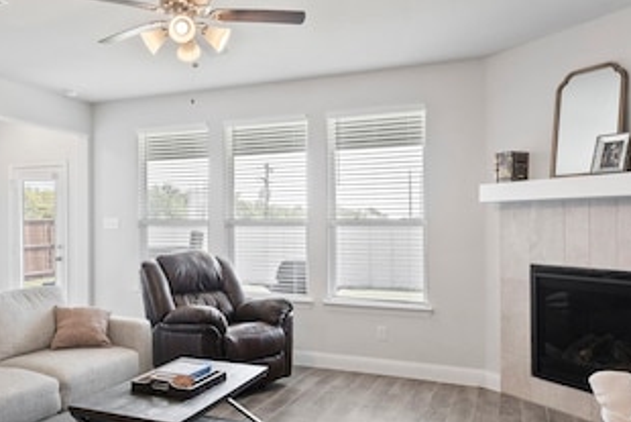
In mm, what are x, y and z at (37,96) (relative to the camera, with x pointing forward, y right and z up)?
(5487, -2726, 1131)

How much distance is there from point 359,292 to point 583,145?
2.12m

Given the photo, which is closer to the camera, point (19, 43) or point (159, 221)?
point (19, 43)

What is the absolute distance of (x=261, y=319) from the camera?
16.5ft

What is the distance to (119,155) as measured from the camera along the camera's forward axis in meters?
6.25

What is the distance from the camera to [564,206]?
4.62 meters

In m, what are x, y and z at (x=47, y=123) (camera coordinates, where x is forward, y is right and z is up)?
(5.63, -2.69, 0.89)

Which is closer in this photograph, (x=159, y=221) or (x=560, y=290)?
(x=560, y=290)

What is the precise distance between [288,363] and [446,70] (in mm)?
2749

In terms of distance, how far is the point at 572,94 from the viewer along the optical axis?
4.57 metres

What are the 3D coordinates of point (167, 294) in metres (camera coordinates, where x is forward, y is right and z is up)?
(4.67, -1.19, -0.67)

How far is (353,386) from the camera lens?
4.96 metres

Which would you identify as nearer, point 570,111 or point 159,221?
point 570,111

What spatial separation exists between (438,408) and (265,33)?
2.90 metres

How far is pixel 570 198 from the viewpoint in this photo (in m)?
4.54

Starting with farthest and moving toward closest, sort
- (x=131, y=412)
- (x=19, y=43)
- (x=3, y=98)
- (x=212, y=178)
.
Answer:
1. (x=212, y=178)
2. (x=3, y=98)
3. (x=19, y=43)
4. (x=131, y=412)

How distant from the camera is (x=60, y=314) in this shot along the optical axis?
3.87 meters

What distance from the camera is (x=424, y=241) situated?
17.7 feet

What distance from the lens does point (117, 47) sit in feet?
14.3

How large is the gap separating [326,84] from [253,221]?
1.44 metres

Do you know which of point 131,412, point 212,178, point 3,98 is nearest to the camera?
point 131,412

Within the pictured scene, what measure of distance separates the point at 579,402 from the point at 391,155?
2.32 metres

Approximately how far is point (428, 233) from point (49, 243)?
4.33m
